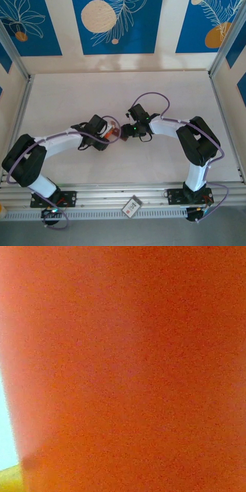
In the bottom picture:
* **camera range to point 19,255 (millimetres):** 47
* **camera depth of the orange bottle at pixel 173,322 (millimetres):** 42
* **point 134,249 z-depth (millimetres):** 41
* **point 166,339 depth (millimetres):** 43
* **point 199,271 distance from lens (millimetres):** 40
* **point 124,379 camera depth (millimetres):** 47
